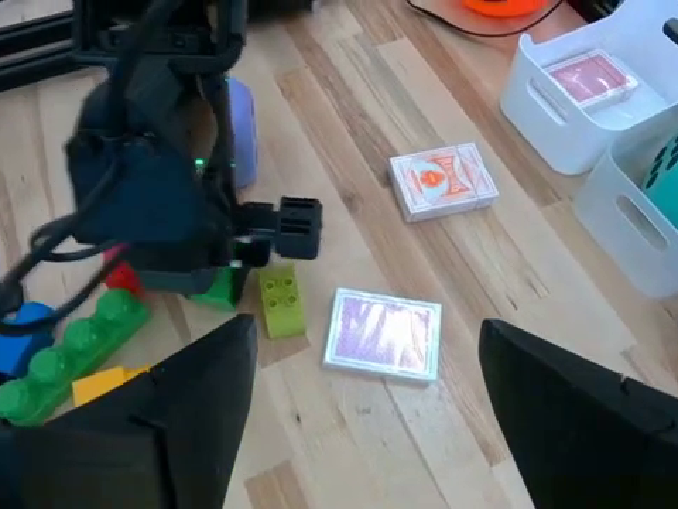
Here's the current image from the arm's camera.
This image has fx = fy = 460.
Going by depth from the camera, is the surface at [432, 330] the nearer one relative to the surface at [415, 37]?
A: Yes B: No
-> A: Yes
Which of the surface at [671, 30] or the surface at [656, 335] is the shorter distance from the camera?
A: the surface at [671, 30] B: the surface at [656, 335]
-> B: the surface at [656, 335]
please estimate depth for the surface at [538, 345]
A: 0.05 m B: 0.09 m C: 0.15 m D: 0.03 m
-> B: 0.09 m
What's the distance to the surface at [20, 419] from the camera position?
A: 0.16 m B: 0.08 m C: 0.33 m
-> C: 0.33 m
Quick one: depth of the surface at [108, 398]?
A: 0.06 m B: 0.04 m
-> A: 0.06 m
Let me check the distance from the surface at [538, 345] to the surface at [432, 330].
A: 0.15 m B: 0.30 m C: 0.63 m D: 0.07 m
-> B: 0.30 m
